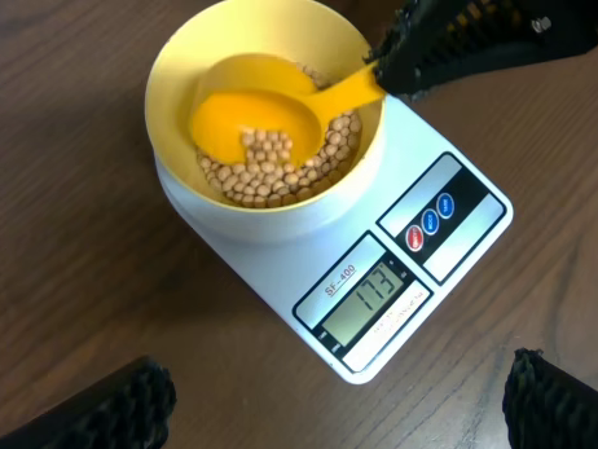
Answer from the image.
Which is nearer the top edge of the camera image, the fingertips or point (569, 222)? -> Point (569, 222)
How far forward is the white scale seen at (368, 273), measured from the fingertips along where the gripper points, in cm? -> Roughly 14.7 centimetres
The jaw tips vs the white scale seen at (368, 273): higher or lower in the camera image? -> Lower
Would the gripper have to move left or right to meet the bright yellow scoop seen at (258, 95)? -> Left
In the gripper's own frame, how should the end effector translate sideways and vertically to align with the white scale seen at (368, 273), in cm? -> Right 1.6 centimetres; down 6.1 centimetres
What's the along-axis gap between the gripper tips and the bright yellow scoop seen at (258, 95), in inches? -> Roughly 5.1 inches
